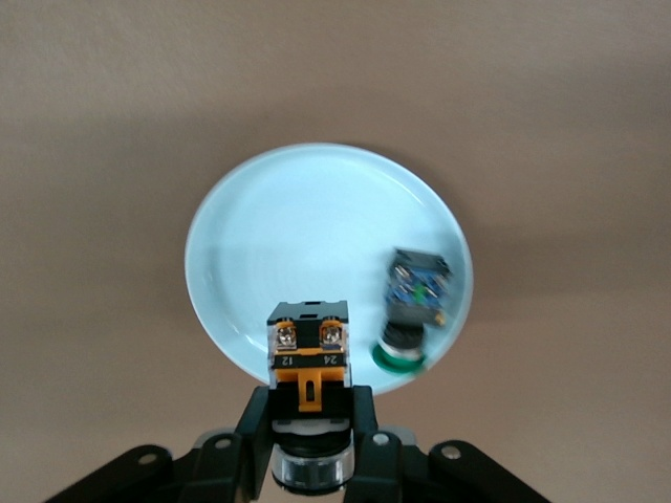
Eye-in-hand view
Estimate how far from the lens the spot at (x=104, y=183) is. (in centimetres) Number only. 26.3
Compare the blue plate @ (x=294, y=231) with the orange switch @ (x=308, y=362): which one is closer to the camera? orange switch
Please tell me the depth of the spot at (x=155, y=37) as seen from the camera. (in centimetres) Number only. 22.5
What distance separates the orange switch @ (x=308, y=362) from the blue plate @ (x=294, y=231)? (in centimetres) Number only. 13.5
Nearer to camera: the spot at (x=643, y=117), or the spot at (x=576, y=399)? spot at (x=643, y=117)
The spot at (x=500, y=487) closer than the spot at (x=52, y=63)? Yes
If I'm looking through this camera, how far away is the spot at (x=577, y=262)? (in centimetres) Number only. 26.4
